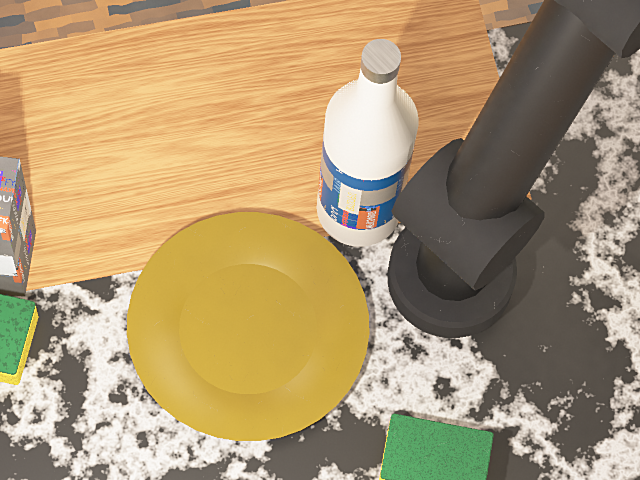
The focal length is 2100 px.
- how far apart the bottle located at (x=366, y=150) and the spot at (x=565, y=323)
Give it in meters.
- 0.28 m
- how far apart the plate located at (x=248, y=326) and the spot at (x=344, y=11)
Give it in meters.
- 0.32 m
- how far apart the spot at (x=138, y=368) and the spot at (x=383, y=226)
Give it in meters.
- 0.25 m
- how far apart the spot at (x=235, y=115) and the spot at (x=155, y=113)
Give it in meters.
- 0.07 m
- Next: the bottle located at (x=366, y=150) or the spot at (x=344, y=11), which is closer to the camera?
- the bottle located at (x=366, y=150)
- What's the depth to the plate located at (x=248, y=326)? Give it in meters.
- 1.83 m
